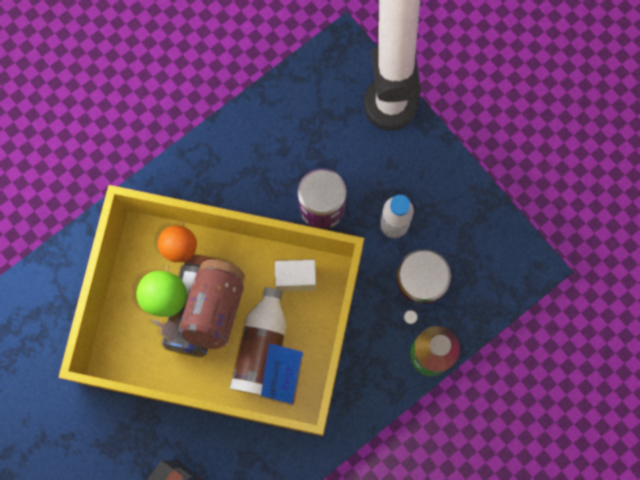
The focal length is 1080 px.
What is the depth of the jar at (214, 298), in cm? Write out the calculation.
Actual size: about 13.3 cm
Edges: (200, 346), (225, 261)
Size in pixels = sqrt((225 - 200)^2 + (346 - 261)^2) = 89 px
Depth = focal length * actual size / size in pixels = 1080 * 13.3 / 89 = 161.4 cm
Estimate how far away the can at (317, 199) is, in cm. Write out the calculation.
Actual size: about 7.1 cm
Edges: (299, 199), (345, 199)
Size in pixels = 345 - 299 = 46 px
Depth = focal length * actual size / size in pixels = 1080 * 7.1 / 46 = 166.7 cm
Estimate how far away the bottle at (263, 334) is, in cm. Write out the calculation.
Actual size: about 16.7 cm
Edges: (249, 393), (274, 289)
Size in pixels = sqrt((274 - 249)^2 + (393 - 289)^2) = 107 px
Depth = focal length * actual size / size in pixels = 1080 * 16.7 / 107 = 168.6 cm
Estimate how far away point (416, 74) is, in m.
1.623
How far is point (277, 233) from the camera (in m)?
1.688
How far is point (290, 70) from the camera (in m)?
1.818
